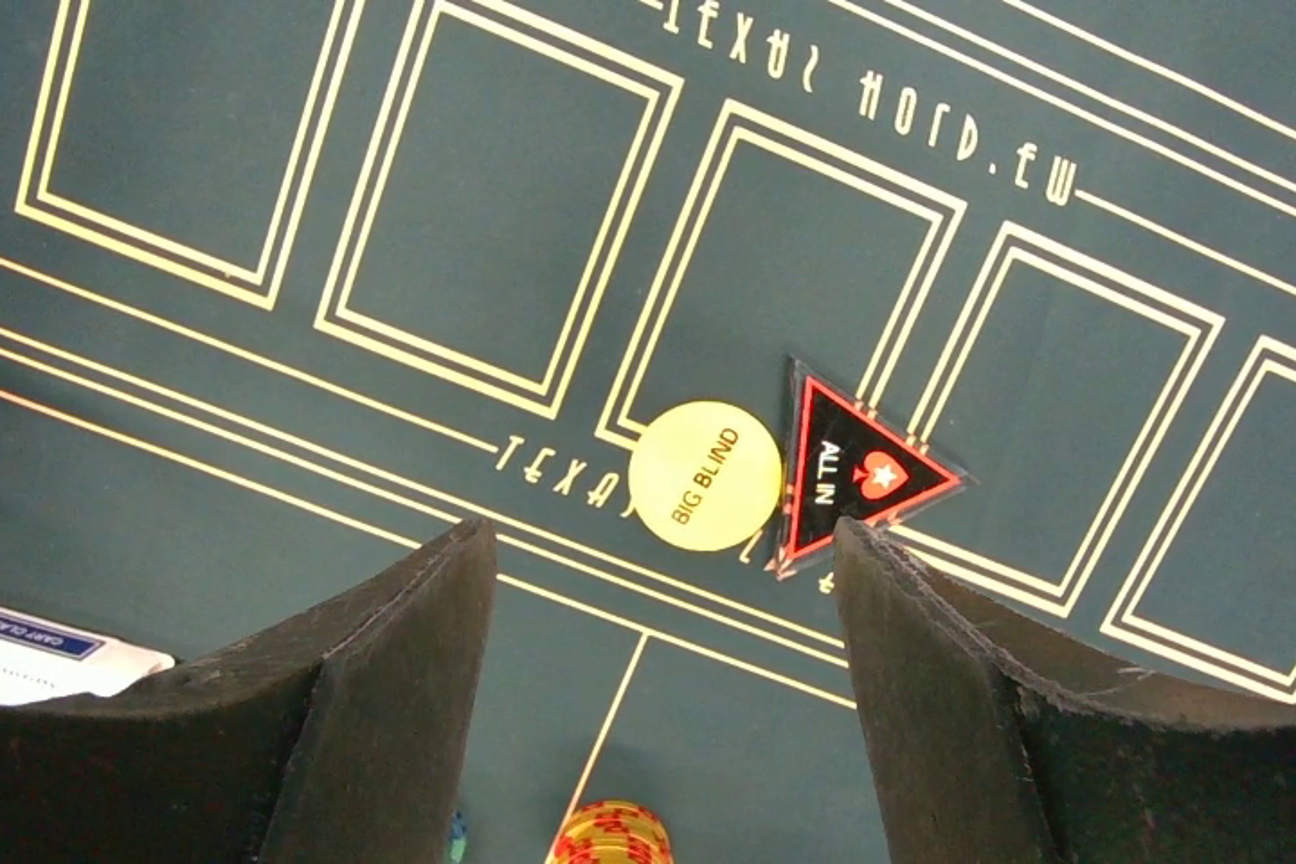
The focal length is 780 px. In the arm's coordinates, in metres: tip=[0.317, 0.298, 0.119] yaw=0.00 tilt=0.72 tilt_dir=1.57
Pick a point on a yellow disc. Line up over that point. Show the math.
Yellow disc: pixel (704, 463)
Where the gripper would land: (661, 495)
Gap right in the image ≈ 0.014 m
Gap up in the image ≈ 0.010 m
Image right, in the arm's axes = (cos(yaw), sin(yaw)) = (cos(0.00), sin(0.00)) = (1.000, 0.000)
Image up, in the arm's axes = (-sin(yaw), cos(yaw)) = (0.000, 1.000)
Move = gap right × image right + gap up × image up = 0.014 × (1.000, 0.000) + 0.010 × (0.000, 1.000) = (0.014, 0.010) m
New position = tip + move = (0.317, 0.298) + (0.014, 0.010) = (0.331, 0.308) m
Length of the move = √(0.014² + 0.010²) = 0.017 m
Already lined up (within 0.02 m)? 0.017 < 0.02, so yes
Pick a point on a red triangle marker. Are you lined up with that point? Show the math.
Red triangle marker: pixel (864, 476)
Where the gripper would land: (661, 495)
Gap right in the image ≈ 0.063 m
Gap up in the image ≈ 0.006 m
Image right, in the arm's axes = (cos(yaw), sin(yaw)) = (cos(0.00), sin(0.00)) = (1.000, 0.000)
Image up, in the arm's axes = (-sin(yaw), cos(yaw)) = (0.000, 1.000)
Move = gap right × image right + gap up × image up = 0.063 × (1.000, 0.000) + 0.006 × (0.000, 1.000) = (0.063, 0.006) m
New position = tip + move = (0.317, 0.298) + (0.063, 0.006) = (0.380, 0.304) m
Length of the move = √(0.063² + 0.006²) = 0.063 m
Lined up (within 0.02 m)? 0.063 ≥ 0.02, so no
